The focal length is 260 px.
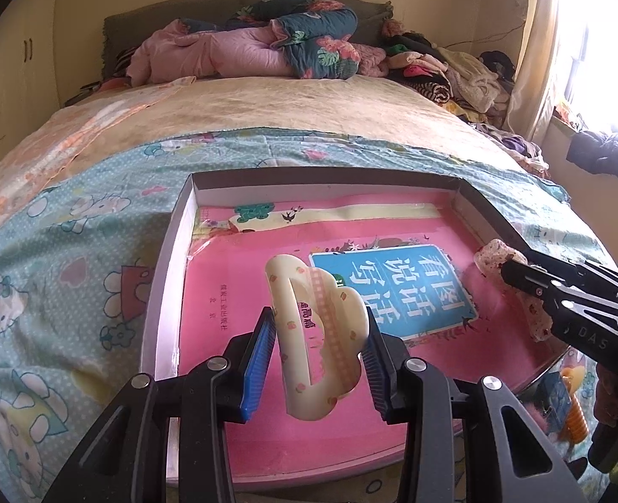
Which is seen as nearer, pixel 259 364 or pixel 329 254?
pixel 259 364

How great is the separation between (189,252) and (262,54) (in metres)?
1.03

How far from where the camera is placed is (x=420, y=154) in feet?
1.27

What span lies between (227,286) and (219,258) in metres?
0.03

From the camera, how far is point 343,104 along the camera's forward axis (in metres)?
0.57

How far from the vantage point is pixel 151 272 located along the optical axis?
0.562 ft

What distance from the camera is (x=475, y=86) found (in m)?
1.14

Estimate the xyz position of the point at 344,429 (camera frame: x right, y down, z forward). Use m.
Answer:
(0.018, 0.093, 0.113)

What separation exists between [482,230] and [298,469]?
277mm

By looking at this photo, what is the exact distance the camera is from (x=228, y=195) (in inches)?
9.03

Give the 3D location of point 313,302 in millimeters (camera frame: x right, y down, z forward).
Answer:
(2, 22, 111)

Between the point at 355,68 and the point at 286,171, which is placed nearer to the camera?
the point at 286,171

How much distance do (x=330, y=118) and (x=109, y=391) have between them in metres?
0.53

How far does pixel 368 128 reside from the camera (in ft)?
1.52

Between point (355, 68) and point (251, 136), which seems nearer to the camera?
point (251, 136)

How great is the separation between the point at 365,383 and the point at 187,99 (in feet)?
2.47

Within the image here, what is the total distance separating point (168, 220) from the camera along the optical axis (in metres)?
0.21

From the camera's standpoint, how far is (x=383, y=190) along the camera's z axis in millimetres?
260

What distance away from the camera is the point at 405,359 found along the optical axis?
3.00 inches

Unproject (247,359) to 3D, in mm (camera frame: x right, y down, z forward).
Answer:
(-20, 35, 78)

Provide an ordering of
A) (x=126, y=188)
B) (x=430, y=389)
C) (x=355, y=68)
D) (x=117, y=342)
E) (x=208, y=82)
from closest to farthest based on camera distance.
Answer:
(x=430, y=389) < (x=117, y=342) < (x=126, y=188) < (x=208, y=82) < (x=355, y=68)

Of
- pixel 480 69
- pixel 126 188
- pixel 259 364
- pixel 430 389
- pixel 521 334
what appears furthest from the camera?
pixel 480 69

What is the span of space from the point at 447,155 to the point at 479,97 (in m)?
1.35
